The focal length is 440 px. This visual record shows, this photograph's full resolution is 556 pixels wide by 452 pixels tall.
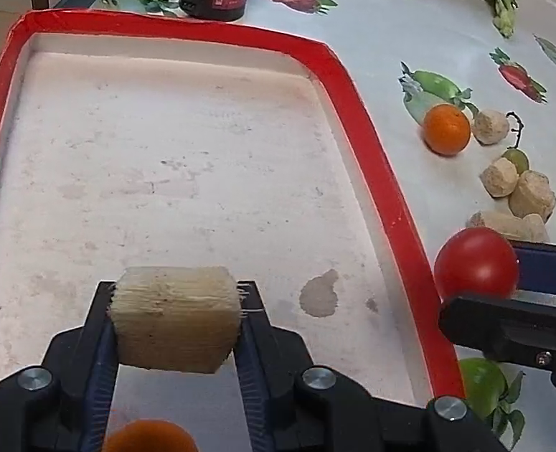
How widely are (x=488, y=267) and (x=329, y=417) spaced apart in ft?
0.286

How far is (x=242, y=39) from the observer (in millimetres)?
269

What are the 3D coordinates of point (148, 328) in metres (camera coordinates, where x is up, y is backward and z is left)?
(-0.025, -0.101, 0.030)

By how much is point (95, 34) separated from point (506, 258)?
24.9 centimetres

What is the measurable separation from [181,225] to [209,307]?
0.105 metres

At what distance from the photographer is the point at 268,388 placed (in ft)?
0.278

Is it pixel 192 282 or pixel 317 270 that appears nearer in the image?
pixel 192 282

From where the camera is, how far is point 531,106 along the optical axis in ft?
1.314

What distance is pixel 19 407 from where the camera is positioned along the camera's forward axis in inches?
2.59

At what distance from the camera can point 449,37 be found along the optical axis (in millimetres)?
430

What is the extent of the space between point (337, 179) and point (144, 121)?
0.115m

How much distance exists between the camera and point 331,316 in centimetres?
20.7

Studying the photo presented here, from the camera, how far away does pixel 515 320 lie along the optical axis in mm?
125

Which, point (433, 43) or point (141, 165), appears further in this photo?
point (433, 43)

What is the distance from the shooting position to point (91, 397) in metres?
0.076

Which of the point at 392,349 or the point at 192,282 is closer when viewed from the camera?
the point at 192,282

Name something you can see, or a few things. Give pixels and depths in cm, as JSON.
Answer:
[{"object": "tablecloth", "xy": [413, 27], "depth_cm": 41.7}, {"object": "red-rimmed white tray", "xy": [370, 156], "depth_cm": 24.8}, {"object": "red tomato", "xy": [478, 264], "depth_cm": 13.8}]

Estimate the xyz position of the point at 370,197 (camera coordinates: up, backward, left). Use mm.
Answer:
(15, -245, -52)
